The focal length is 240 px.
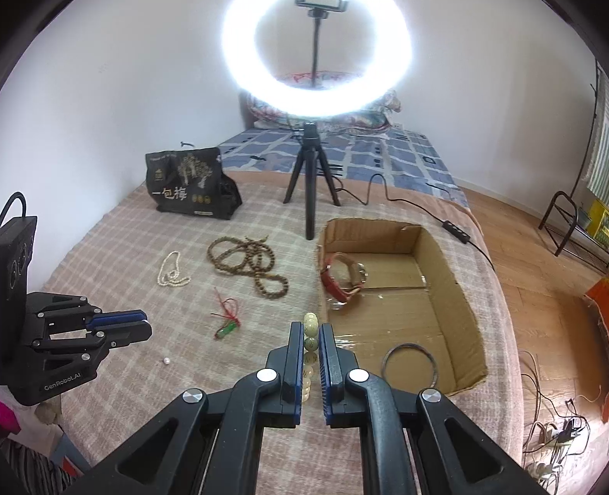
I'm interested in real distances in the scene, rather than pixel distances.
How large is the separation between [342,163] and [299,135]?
0.393 meters

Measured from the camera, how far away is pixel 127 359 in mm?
231

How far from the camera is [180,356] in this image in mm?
245

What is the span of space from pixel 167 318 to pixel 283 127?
1.102m

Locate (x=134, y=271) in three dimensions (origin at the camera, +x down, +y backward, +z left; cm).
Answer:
(3.8, -35.3, 31.1)

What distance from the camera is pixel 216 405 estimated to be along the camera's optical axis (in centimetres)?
6.3

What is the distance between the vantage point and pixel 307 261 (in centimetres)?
37.4

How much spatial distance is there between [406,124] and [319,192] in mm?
1258

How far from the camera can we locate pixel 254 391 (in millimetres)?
67

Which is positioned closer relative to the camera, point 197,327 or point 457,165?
point 197,327

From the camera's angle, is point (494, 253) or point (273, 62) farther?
point (273, 62)

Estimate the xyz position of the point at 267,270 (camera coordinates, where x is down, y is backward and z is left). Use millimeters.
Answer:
(35, -357, 55)

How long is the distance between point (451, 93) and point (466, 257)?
1403 mm

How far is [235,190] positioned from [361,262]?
0.292 meters

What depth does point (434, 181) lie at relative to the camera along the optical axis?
0.687 meters

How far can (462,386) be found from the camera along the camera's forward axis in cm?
19.1

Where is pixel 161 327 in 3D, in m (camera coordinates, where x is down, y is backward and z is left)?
(0.107, -0.274, 0.199)

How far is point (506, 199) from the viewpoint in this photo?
1335 millimetres

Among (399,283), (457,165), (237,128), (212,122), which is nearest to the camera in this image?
(399,283)

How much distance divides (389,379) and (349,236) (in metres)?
0.218

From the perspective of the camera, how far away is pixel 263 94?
0.309m

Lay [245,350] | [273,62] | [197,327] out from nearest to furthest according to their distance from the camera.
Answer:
[245,350]
[197,327]
[273,62]

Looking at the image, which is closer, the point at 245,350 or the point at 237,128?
the point at 245,350
